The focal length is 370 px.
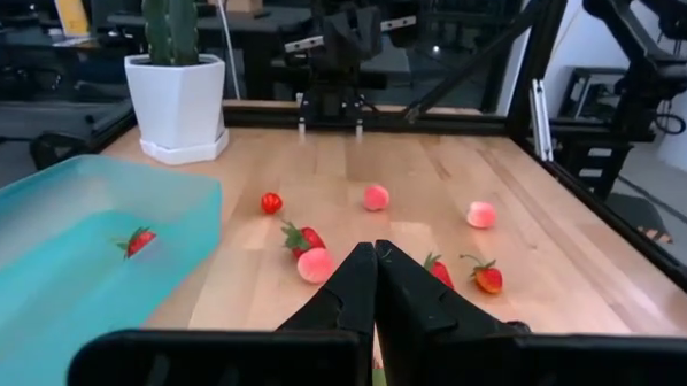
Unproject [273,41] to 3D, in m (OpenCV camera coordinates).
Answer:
(-0.181, -0.391, 0.959)

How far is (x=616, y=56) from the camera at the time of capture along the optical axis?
304.8cm

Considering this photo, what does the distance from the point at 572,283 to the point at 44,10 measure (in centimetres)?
260.6

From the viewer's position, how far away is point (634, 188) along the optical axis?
101.89 inches

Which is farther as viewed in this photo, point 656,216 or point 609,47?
point 609,47

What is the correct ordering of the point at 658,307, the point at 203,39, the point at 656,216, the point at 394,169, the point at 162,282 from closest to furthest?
the point at 162,282
the point at 658,307
the point at 394,169
the point at 203,39
the point at 656,216

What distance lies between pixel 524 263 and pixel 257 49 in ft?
2.75

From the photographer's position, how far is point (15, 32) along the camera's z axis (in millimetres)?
1804

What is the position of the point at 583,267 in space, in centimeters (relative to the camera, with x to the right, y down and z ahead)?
(25.6, 7.9, 39.7)

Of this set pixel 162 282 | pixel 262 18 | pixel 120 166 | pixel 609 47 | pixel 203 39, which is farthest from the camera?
pixel 609 47

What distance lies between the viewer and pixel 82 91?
10.367 ft

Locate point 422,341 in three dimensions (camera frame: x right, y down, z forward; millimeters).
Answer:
(13, 24, 61)

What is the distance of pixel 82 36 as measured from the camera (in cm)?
181.3

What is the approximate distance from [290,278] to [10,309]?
0.763 ft

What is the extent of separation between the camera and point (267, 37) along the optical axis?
0.95 m

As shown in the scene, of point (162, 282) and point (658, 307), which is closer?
point (162, 282)

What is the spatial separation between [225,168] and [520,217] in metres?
0.41

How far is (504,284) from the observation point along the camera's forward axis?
367 mm

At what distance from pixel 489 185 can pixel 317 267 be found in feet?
1.08

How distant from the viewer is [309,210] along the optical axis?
46.6cm

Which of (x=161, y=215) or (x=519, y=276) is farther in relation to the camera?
(x=161, y=215)

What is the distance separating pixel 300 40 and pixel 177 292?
0.33 m

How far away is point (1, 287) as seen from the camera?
0.32 metres
